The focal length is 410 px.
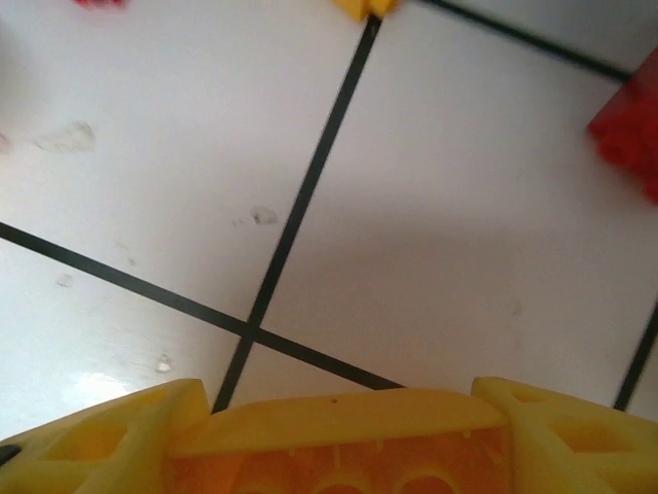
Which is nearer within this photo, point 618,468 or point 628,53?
point 618,468

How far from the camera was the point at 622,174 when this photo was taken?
0.107 m

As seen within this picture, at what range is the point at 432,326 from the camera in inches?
4.25

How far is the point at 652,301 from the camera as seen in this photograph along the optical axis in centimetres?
10.7

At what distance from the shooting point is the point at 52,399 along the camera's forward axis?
10.9 centimetres

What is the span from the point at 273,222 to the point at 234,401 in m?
0.049

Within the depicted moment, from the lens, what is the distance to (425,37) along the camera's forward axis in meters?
0.107

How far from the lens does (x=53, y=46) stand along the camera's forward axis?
10.8 centimetres

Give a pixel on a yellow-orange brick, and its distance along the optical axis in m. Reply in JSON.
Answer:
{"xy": [339, 422], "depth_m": 0.077}

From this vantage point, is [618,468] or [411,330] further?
[411,330]

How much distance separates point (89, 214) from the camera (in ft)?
0.356

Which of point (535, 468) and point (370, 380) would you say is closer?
point (535, 468)

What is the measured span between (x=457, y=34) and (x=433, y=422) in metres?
0.096

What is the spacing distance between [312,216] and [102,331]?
0.212 feet

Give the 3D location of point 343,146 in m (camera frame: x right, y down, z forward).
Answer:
(0.004, -0.028, 0.107)

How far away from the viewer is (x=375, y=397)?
0.090m

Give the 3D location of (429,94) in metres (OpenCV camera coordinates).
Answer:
(0.027, -0.042, 0.107)

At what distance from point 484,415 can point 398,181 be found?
5.9cm
